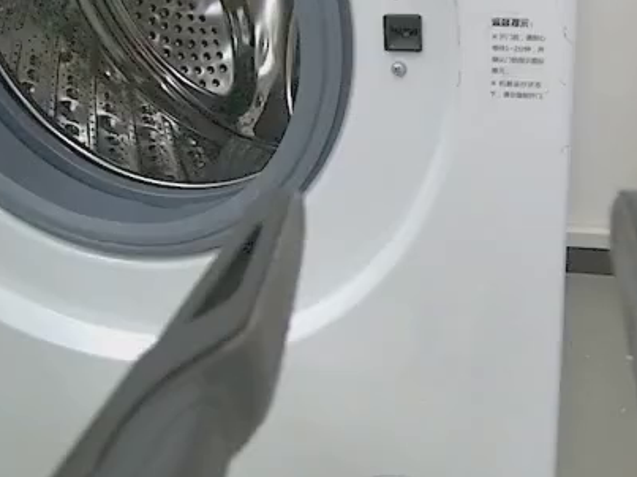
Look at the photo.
Q1. Depth of the surface at (x=329, y=125) from the viewer in cm?
A1. It's 48.2 centimeters away.

Q2. Straight-line distance, the surface at (x=522, y=259) to the surface at (x=411, y=267) in cm?
A2. About 7.1 centimeters apart.

Q3. Where along the depth axis is the surface at (x=332, y=270), counting from the camera in cm?
A3. Maybe 53.5 centimeters.

Q4. Distance from the surface at (x=332, y=270) to the surface at (x=329, y=125) in cm?
A4. Approximately 10.6 centimeters.

Q5. Does the surface at (x=356, y=469) fall at a range of less than 30 centimeters from the camera?
A5. no

Q6. Calculate the distance from the surface at (x=356, y=469) to the surface at (x=35, y=425). [cm]
A6. That's roughly 27.0 centimeters.

Q7. Can you tell how far the surface at (x=522, y=259) is from the camera in cm?
A7. I'd say 46.8 centimeters.

Q8. Give the depth of the surface at (x=35, y=425) relative to the camera. [cm]
A8. Roughly 68.8 centimeters from the viewpoint.

